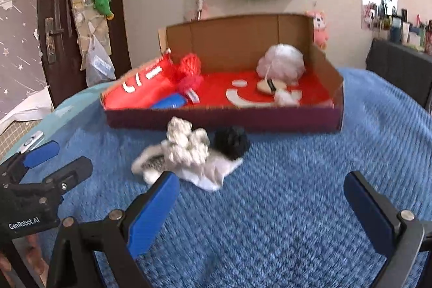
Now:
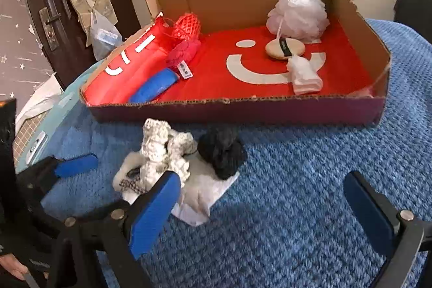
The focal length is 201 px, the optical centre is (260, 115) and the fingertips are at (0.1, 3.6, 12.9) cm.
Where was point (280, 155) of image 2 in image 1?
[272, 148]
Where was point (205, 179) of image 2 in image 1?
[219, 159]
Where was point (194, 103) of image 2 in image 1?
[214, 108]
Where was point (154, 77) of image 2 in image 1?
[166, 98]
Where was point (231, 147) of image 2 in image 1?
[240, 136]
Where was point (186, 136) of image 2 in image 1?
[203, 132]
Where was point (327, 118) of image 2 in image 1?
[303, 124]
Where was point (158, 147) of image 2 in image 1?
[183, 136]
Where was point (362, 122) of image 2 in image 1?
[328, 129]
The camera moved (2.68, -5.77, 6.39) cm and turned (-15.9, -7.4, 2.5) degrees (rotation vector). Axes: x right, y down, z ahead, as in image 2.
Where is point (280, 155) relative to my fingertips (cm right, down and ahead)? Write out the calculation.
Same point in image 1: (272, 148)
Lens distortion: small
With the camera's turn undone = (272, 148) rotated by (15.9, 7.4, -2.5) degrees = (299, 91)
Parallax in y = 91 - 155 = -64 px
Pixels from centre = 91 - 115 = -24 px
Depth = (focal length · move down - pixels from centre · move ahead) / parallax = (201 · (-5.77) - (-24) · 6.39) / (-64) = (-1159.77 - (-153.36)) / (-64) = -1006.41 / (-64) = 15.7 cm
Right of the camera = (x - centre x) · depth / focal length = (280 - 260) · 15.7 / 201 = 1.6 cm
Down from the camera = (y - centre y) · depth / focal length = (155 - 115) · 15.7 / 201 = 3.1 cm
Offset = (right, down, depth) - fingertips = (1.6, 3.1, 15.7) - (0.1, 3.6, 12.9) = (1.5, -0.5, 2.8) cm
Between the fingers? no
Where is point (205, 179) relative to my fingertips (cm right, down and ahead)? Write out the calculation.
Same point in image 1: (219, 159)
Lens distortion: small
With the camera's turn undone = (219, 159) rotated by (15.9, 7.4, -2.5) degrees = (247, 103)
Parallax in y = 103 - 179 = -76 px
Pixels from centre = 103 - 115 = -12 px
Depth = (focal length · move down - pixels from centre · move ahead) / parallax = (201 · (-5.77) - (-12) · 6.39) / (-76) = (-1159.77 - (-76.68)) / (-76) = -1083.09 / (-76) = 14.3 cm
Right of the camera ≈ -4.1 cm
Down from the camera ≈ 4.8 cm
Offset = (right, down, depth) - fingertips = (-4.1, 4.8, 14.3) - (0.1, 3.6, 12.9) = (-4.2, 1.2, 1.4) cm
Between the fingers? maybe
